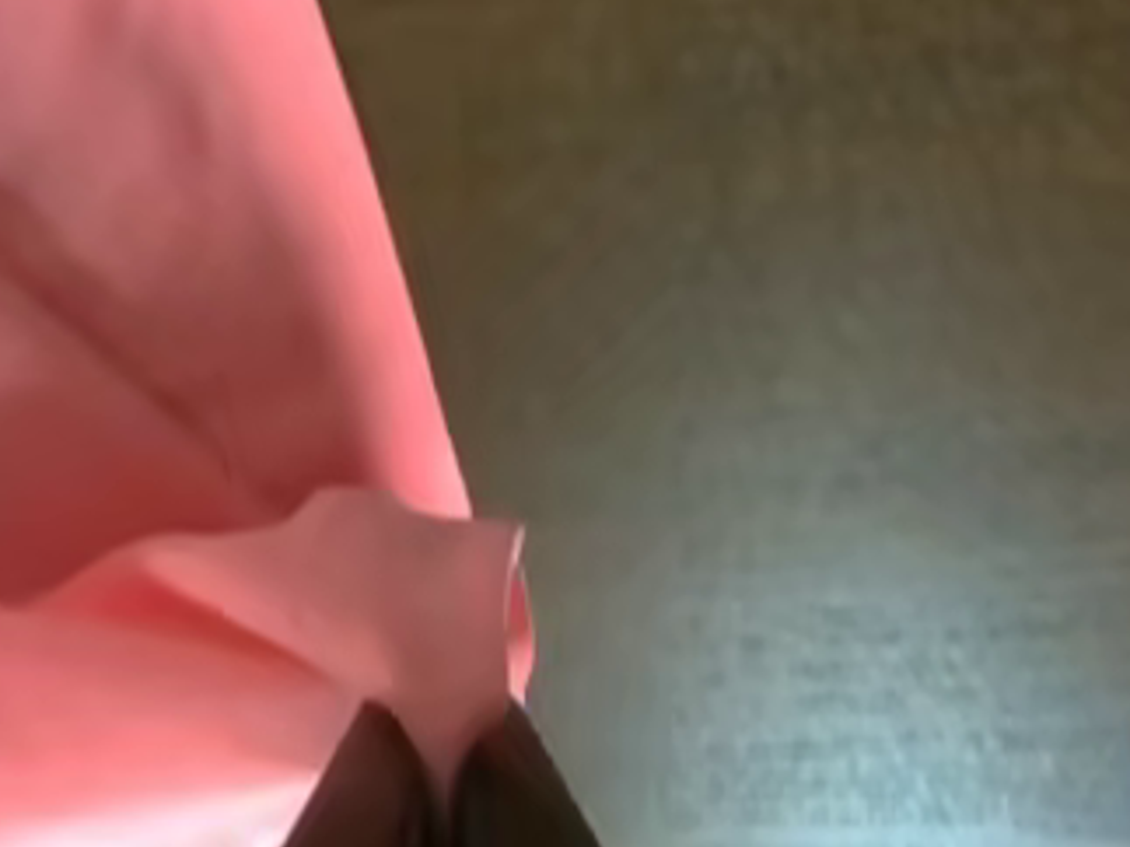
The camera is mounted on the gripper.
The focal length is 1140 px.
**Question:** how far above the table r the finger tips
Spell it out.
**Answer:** Ten centimetres

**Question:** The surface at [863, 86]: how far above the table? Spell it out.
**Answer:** Zero centimetres

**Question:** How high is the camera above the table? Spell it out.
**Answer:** Eighteen centimetres

